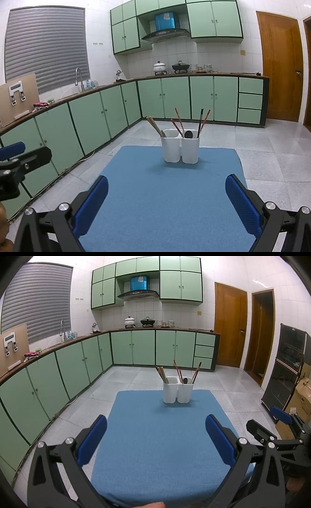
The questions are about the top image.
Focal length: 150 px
How far from the camera would you say the blue-covered table near (167, 204) is? Tell me briefly.
The distance between the lens and the blue-covered table near (167, 204) is 396 mm.
distance the white two-compartment utensil holder near (180, 149) and point (206, 45)
Tell me briefly.
Between the white two-compartment utensil holder near (180, 149) and point (206, 45), the distance is 2349 mm.
How far away from the viewer does the white two-compartment utensil holder near (180, 149) sit? Tell me briefly.
The white two-compartment utensil holder near (180, 149) is at a depth of 569 mm.
